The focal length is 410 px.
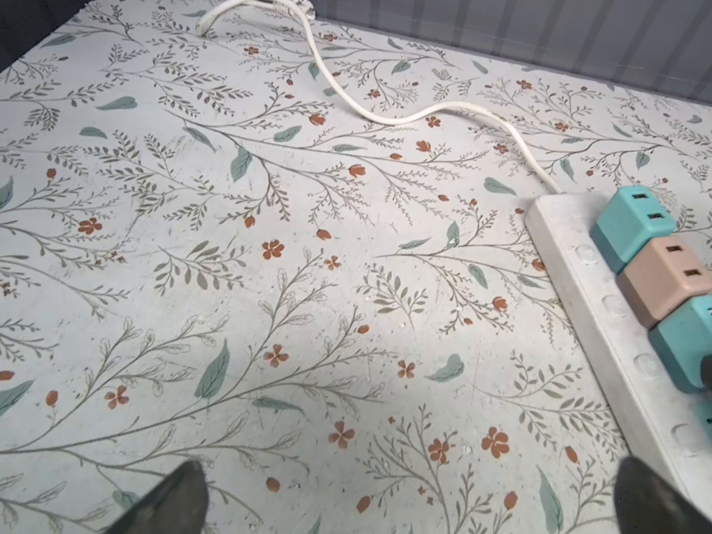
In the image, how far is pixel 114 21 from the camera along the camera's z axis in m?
0.471

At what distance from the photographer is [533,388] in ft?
0.867

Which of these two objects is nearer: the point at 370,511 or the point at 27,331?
the point at 370,511

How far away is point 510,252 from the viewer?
1.068ft

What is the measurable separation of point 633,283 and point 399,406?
0.176m

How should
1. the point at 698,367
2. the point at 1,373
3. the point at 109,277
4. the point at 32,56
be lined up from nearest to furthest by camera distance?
the point at 698,367 → the point at 1,373 → the point at 109,277 → the point at 32,56

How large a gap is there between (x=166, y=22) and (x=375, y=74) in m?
0.237

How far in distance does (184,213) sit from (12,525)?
190 mm

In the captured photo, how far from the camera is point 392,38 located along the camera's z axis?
49.6 cm

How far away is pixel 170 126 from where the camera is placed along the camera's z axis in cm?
38.5

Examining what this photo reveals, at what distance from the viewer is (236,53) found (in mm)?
454

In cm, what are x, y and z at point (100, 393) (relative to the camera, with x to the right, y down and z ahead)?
(-14.2, 6.6, 25.9)

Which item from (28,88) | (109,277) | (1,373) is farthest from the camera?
(28,88)

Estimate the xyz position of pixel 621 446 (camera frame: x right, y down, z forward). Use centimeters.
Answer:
(17.0, 10.7, 24.5)

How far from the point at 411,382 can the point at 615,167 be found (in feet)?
1.024

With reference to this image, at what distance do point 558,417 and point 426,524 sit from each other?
0.344ft

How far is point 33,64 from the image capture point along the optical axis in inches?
16.50

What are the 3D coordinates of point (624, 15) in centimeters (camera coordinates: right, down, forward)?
(33.3, -29.1, 45.6)

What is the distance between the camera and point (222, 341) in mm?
278

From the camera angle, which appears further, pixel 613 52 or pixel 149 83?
pixel 613 52

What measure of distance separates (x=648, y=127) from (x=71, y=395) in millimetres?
573

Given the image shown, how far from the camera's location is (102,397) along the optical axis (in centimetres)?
25.7

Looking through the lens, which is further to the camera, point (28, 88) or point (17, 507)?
point (28, 88)
